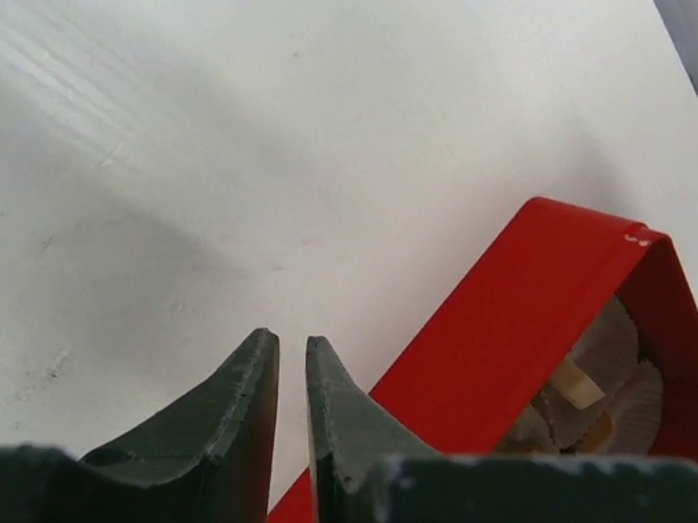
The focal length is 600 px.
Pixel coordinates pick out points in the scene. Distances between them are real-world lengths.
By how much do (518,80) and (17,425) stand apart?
24.6 centimetres

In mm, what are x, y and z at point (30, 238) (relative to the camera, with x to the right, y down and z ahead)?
(-99, -7, 178)

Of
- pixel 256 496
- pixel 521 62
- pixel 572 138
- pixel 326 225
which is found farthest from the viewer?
pixel 572 138

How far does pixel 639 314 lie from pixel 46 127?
0.311 metres

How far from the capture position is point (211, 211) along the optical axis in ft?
0.686

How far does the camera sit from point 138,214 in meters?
0.195

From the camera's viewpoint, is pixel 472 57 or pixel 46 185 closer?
pixel 46 185

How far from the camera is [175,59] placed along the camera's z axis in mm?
188

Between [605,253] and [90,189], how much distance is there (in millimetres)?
204

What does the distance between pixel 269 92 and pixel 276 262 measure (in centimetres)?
6.3

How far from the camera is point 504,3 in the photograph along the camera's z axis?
10.10 inches

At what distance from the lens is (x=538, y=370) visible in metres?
0.239

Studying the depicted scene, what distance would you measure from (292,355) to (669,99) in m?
0.257

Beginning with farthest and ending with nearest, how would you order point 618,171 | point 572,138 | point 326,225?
point 618,171 > point 572,138 > point 326,225

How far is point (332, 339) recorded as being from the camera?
257mm

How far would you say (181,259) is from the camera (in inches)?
8.16

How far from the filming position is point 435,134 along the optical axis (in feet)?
0.840

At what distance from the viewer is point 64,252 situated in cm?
18.5

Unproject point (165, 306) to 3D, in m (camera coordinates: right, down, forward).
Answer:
(-0.066, 0.016, 0.209)

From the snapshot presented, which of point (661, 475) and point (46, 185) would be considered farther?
point (46, 185)

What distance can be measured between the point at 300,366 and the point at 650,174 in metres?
0.237

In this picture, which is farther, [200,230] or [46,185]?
[200,230]

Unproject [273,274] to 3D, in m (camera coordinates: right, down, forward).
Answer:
(-0.030, 0.005, 0.231)
